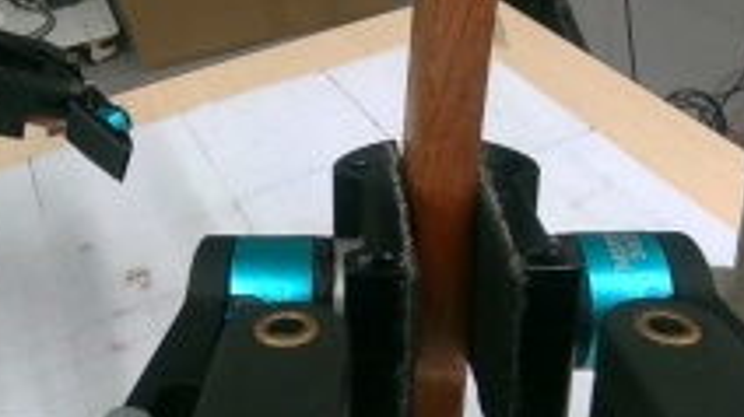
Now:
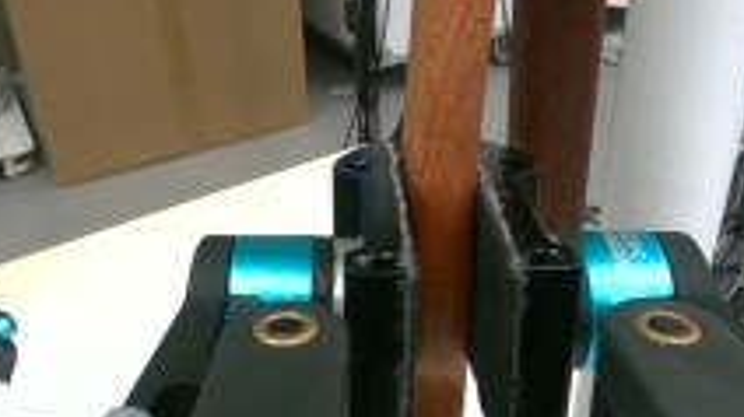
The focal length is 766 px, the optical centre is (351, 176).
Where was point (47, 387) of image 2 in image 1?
[152, 204]
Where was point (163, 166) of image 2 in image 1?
[245, 51]
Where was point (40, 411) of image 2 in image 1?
[147, 226]
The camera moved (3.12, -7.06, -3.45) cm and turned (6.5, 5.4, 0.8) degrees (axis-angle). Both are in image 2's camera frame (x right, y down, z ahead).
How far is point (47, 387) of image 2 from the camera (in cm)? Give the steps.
Same point in image 1: (152, 204)
Lens distortion: small
Corrected for the turn = (152, 204) rotated by (-6.5, -5.4, -0.8) degrees = (71, 297)
Shift in y = 297 − 387 = -90 px
Pixels from centre = 297 − 176 = 121 px
Depth = (focal length × move down − pixels from centre × move ahead) ÷ shift = (766 × (-7.06) − 121 × (-3.45)) ÷ (-90) = (-5407.96 − (-417.45)) ÷ (-90) = -4990.51 ÷ (-90) = 55.5 cm
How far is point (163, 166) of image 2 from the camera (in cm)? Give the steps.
Same point in image 1: (245, 51)
Lens distortion: small
Corrected for the turn = (245, 51) rotated by (-6.5, -5.4, -0.8) degrees = (171, 140)
Shift in y = 140 − 166 = -26 px
Pixels from centre = 140 − 176 = -36 px
Depth = (focal length × move down − pixels from centre × move ahead) ÷ shift = (766 × (-7.06) − (-36) × (-3.45)) ÷ (-26) = (-5407.96 − 124.2) ÷ (-26) = -5532.16 ÷ (-26) = 212.8 cm
